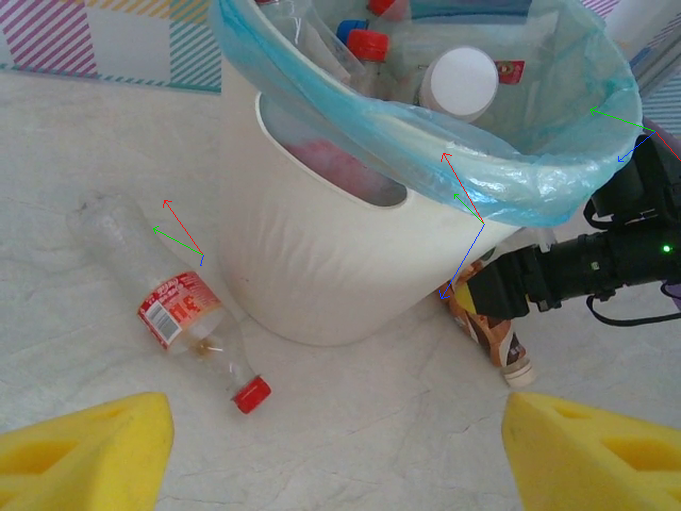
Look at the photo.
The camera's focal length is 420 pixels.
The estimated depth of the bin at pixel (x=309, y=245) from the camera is 0.266 m.
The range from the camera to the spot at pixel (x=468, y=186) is 0.179 m.
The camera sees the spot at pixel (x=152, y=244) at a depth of 0.378 m.
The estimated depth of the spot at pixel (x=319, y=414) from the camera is 0.394 m.
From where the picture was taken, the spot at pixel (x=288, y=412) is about 0.387 m away.
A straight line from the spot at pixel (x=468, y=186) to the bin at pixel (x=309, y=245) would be 0.116 m long.
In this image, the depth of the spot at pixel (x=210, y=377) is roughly 0.381 m.
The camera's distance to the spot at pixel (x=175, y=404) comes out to 0.361 m.
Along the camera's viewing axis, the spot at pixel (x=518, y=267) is 0.400 m out.
